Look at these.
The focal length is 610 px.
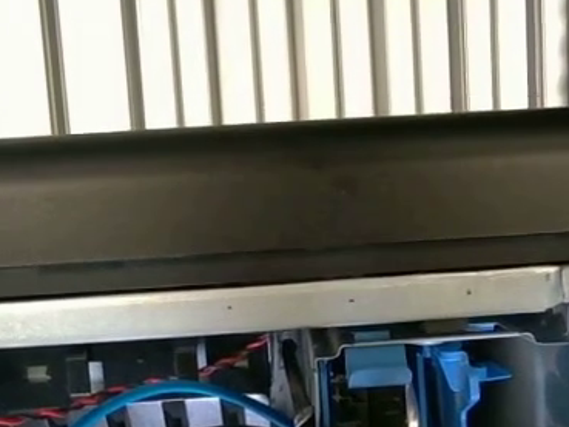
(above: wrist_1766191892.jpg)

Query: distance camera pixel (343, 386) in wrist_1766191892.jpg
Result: 15.7 centimeters
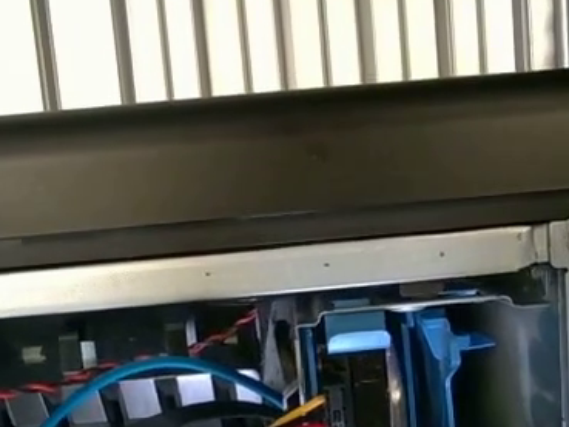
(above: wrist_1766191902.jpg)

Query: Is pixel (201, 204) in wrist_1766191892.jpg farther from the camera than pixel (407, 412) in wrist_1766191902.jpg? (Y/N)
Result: N
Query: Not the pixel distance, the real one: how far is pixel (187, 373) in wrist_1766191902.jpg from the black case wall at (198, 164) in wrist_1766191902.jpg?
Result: 9.6 centimeters
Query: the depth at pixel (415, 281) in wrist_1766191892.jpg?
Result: 14.0 centimeters
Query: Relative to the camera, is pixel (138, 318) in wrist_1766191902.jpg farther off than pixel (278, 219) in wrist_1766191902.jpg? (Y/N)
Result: Y
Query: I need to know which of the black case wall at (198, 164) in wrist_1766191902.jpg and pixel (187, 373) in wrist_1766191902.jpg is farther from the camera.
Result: pixel (187, 373) in wrist_1766191902.jpg
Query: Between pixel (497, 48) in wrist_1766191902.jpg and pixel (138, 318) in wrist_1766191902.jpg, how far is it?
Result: 22.6 centimeters
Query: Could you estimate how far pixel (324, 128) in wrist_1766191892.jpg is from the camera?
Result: 14.6 centimeters
